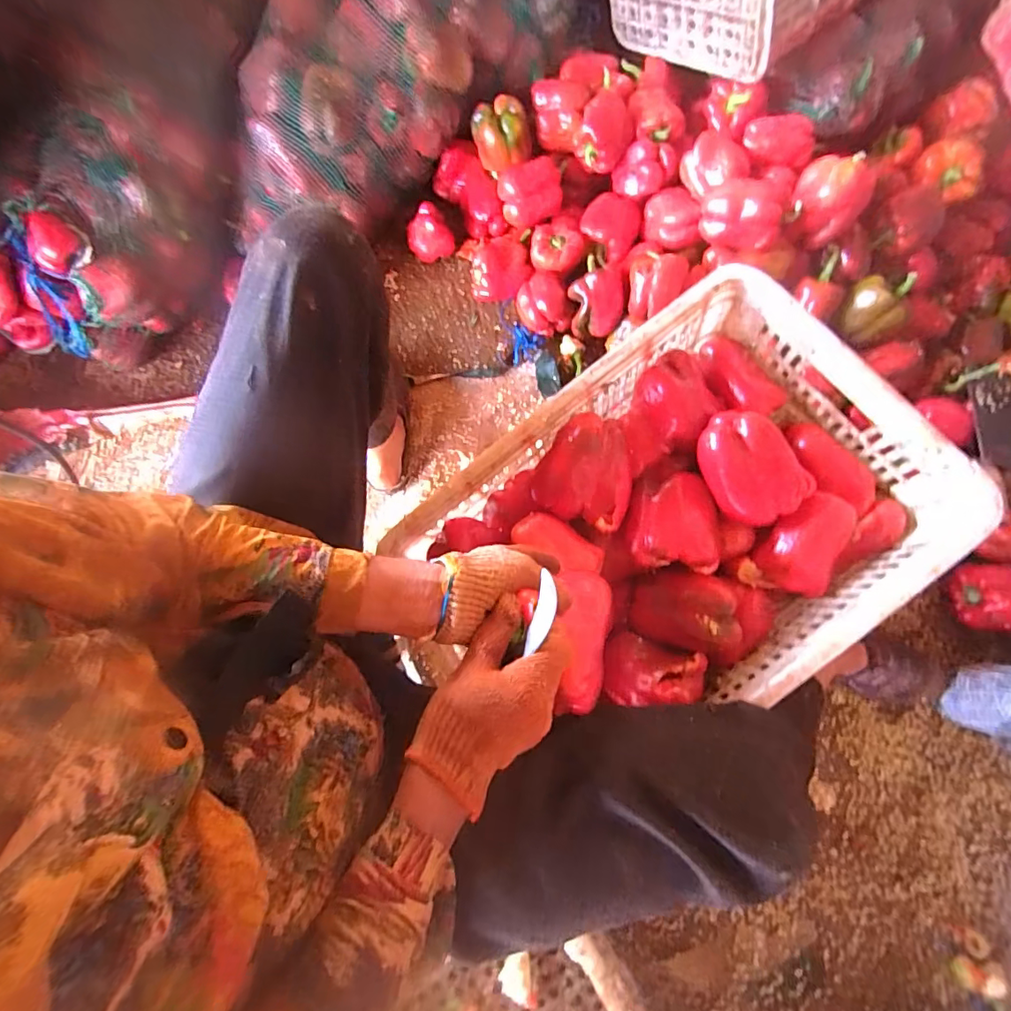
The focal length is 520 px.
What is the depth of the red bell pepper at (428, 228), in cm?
94.6
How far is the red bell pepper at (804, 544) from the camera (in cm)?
57.6
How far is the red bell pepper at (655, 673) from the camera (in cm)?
55.0
